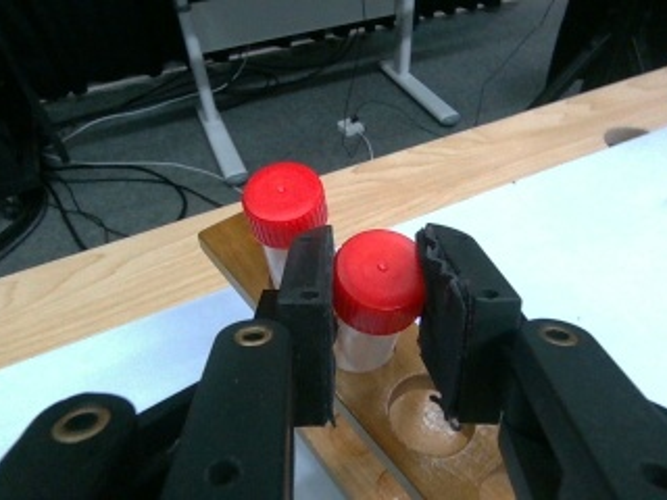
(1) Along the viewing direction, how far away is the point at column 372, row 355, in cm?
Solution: ~10.5cm
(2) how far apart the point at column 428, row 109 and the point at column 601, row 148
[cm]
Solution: ~125.0cm
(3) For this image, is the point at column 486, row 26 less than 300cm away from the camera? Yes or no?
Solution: Yes
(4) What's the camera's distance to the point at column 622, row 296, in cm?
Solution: ~24.9cm
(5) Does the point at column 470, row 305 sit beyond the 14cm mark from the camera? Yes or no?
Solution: No
